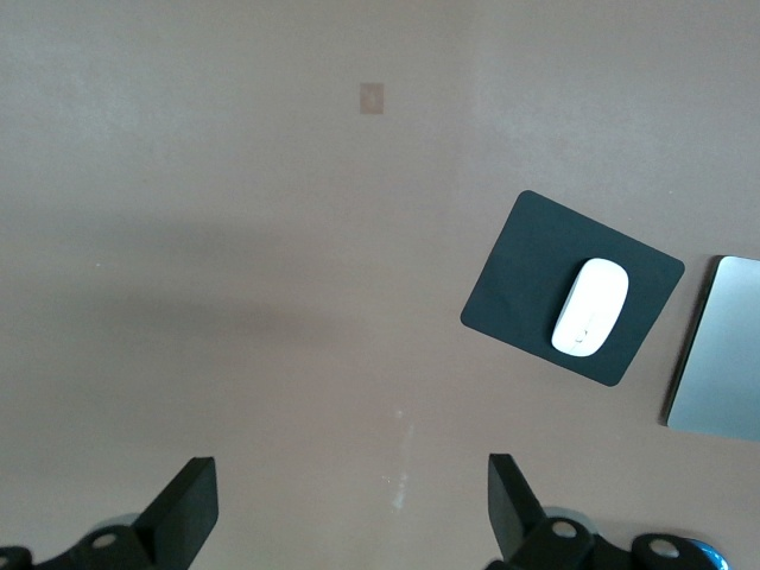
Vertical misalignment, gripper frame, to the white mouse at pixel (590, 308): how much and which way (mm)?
Up 14 millimeters
